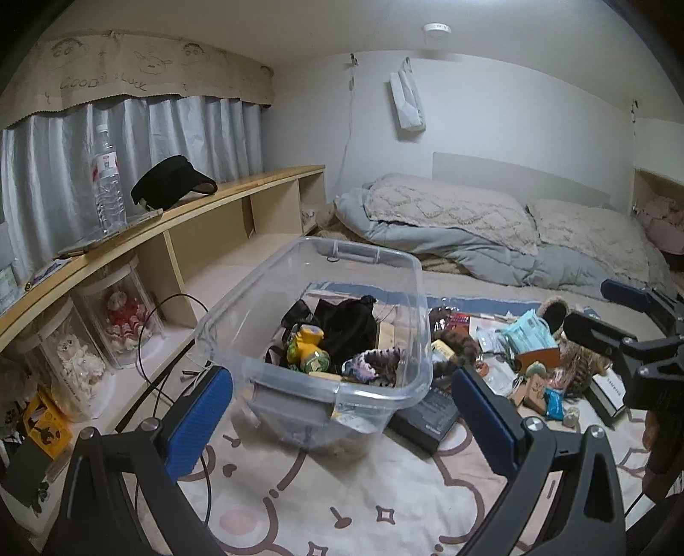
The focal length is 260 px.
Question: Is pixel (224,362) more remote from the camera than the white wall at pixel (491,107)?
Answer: no

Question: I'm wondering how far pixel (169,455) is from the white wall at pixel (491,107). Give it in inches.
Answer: 58.4 in

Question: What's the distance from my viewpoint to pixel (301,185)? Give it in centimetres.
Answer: 134.1 cm

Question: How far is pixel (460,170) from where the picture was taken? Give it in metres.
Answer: 1.093 m

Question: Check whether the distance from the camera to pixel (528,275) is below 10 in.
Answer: no

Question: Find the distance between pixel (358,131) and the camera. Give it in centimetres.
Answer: 113.4 cm

